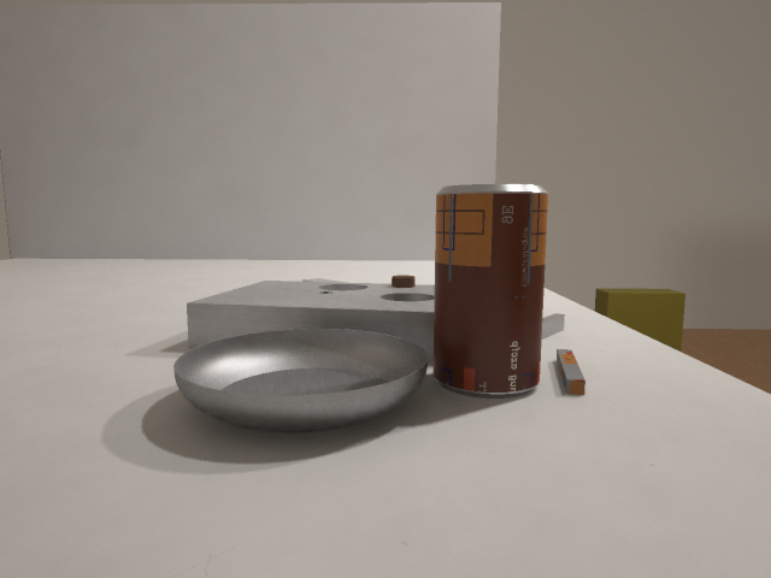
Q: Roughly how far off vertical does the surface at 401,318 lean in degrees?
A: around 0 degrees
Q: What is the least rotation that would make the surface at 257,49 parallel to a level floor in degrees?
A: around 90 degrees
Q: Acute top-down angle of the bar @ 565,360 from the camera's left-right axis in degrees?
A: around 76 degrees
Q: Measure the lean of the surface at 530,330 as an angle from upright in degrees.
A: around 0 degrees
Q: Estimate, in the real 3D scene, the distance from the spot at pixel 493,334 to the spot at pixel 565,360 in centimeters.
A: around 8.6 centimetres
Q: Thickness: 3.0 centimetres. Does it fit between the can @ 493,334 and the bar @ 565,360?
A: nope
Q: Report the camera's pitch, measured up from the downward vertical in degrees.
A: around 82 degrees
